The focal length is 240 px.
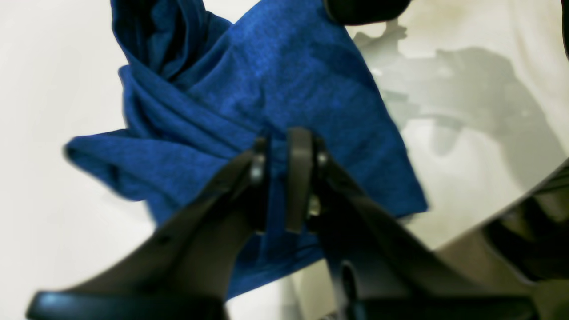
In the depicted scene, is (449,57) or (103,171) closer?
(103,171)

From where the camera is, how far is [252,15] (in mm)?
166

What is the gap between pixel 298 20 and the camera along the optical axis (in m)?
0.16

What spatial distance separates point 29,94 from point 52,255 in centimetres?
12.8

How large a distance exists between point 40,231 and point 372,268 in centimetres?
22.6

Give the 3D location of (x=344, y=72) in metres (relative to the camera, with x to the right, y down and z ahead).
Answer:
(0.038, -0.062, 0.167)

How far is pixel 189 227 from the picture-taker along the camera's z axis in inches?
2.52

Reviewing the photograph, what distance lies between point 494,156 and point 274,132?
186 mm

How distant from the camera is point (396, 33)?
0.22 meters

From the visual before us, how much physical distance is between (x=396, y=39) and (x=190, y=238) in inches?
9.41

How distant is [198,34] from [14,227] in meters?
0.19

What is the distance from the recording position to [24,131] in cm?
18.1

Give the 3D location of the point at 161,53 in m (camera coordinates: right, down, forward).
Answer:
(-0.079, -0.067, 0.147)

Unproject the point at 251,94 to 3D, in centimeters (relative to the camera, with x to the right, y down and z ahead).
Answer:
(-2.4, -4.4, 15.5)

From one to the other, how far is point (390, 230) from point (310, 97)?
0.12 m

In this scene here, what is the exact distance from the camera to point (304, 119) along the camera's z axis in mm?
166

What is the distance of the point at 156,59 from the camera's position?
146 millimetres

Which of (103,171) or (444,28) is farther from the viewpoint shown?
(444,28)

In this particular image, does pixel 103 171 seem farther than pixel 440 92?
No

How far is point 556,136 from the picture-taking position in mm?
206

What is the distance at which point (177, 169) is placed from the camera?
5.40 inches
